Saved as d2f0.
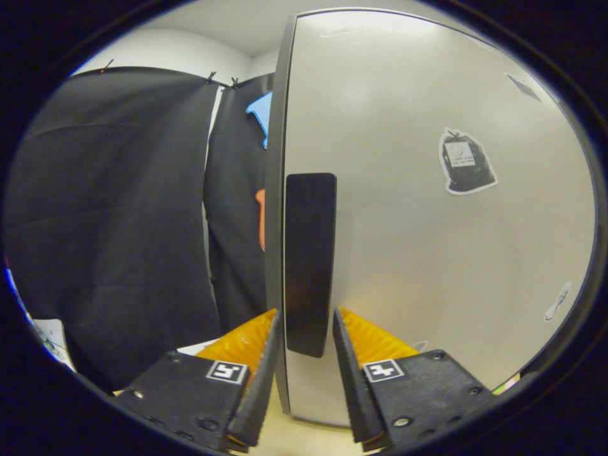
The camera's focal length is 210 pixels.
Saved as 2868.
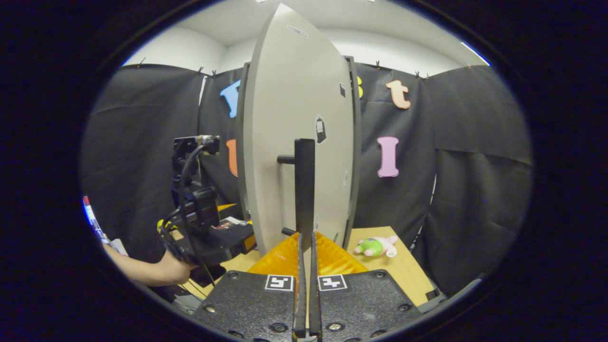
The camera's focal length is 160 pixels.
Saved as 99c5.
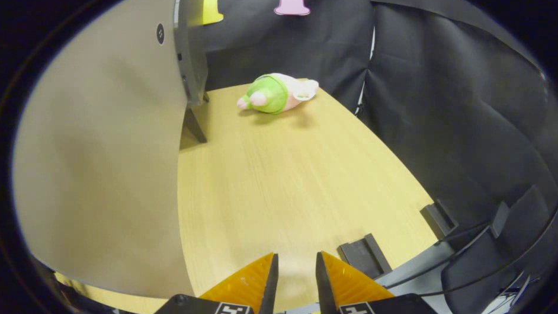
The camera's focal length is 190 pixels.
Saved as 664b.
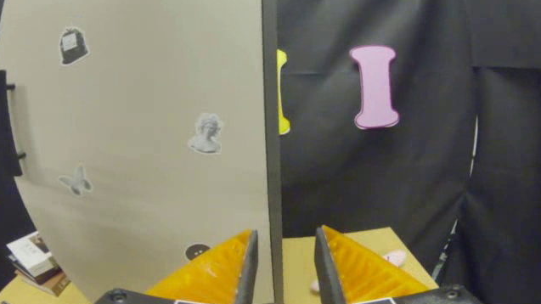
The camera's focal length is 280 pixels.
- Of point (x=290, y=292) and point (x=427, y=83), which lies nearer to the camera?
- point (x=290, y=292)
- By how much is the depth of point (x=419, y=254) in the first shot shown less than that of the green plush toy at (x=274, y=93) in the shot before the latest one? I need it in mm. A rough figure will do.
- 280 millimeters
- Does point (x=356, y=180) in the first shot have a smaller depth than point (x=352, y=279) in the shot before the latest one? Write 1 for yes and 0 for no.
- 0
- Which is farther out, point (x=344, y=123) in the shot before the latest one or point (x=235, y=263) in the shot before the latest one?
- point (x=344, y=123) in the shot before the latest one
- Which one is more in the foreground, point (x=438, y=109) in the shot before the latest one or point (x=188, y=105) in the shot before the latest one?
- point (x=188, y=105) in the shot before the latest one
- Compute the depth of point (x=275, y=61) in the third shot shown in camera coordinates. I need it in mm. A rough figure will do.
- around 724 millimeters
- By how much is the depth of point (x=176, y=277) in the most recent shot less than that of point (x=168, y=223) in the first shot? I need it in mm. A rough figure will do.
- 344 millimeters
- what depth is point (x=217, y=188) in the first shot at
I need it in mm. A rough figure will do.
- around 469 millimeters
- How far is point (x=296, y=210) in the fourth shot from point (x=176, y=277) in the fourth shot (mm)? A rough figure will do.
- around 791 millimeters
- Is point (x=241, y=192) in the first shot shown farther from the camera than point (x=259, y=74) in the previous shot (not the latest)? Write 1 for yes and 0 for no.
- 0
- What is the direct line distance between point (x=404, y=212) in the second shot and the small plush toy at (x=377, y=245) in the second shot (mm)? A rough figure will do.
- around 562 millimeters
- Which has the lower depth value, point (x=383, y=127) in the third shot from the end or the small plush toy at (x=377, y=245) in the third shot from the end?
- the small plush toy at (x=377, y=245) in the third shot from the end
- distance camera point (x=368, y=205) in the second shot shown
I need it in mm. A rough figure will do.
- around 928 millimeters
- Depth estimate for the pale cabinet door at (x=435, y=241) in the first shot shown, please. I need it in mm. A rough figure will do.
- around 108 millimeters
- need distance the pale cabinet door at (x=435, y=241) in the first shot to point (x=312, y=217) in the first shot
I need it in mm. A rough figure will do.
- around 80 millimeters
